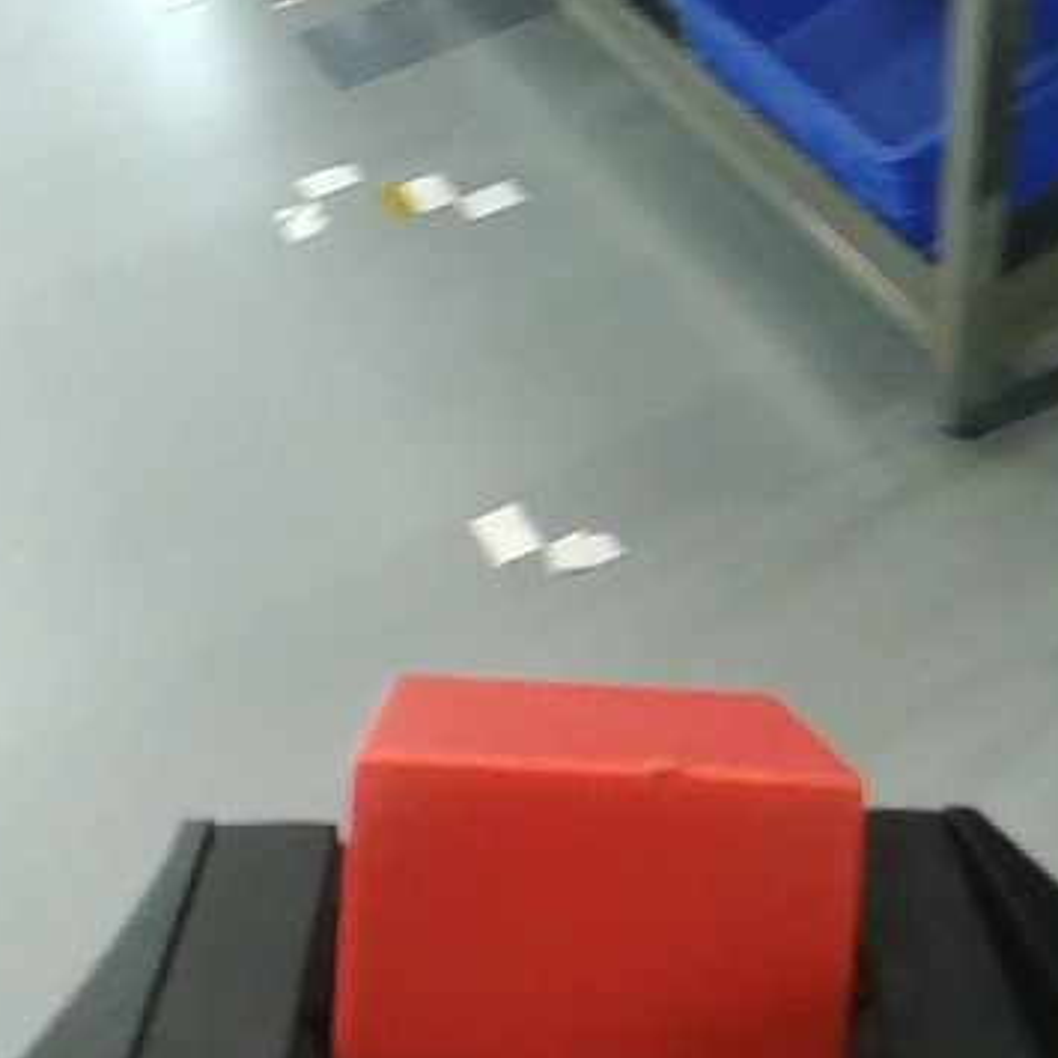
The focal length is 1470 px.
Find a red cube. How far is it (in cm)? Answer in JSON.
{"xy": [603, 883], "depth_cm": 10.1}
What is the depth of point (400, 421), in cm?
149.8
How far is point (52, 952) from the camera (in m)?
1.168
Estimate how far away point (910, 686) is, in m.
1.222
